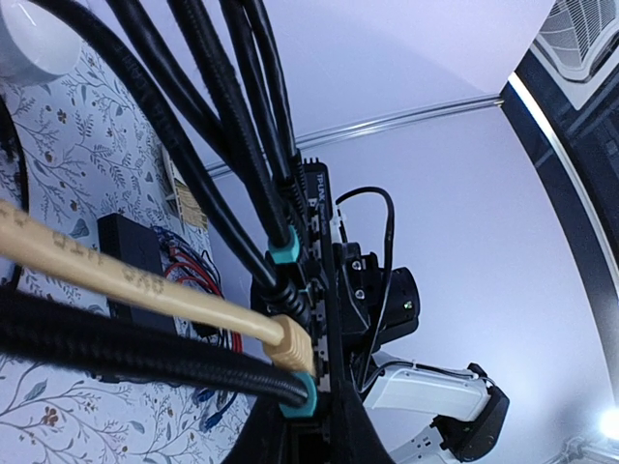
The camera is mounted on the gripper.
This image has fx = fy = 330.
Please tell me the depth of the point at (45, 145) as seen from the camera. Maybe 241 mm.
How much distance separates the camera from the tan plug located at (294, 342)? The camera is 79 mm from the tan plug located at (294, 342).
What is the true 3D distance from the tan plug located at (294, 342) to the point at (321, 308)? Just about 44 mm.
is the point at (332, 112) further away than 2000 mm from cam no
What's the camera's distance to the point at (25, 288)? Depth: 183 mm.
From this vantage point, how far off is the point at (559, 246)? Approximately 736 mm.
